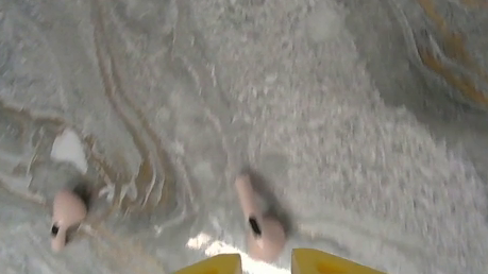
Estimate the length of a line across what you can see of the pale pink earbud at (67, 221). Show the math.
Actual size: about 1.1 cm
Opposite edges: (53, 220), (80, 222)
Apparent size = sqrt((80 - 53)^2 + (222 - 220)^2) = 27 px
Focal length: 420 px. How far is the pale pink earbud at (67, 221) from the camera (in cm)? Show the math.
Depth = focal length * actual size / apparent size = 420 * 1.1 / 27 = 17.1 cm
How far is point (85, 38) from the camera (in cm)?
17.9
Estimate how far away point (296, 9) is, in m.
0.147
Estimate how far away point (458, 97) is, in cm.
13.3
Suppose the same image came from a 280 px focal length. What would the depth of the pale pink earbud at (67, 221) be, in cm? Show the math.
Depth = focal length * actual size / apparent size = 280 * 1.1 / 27 = 11.4 cm
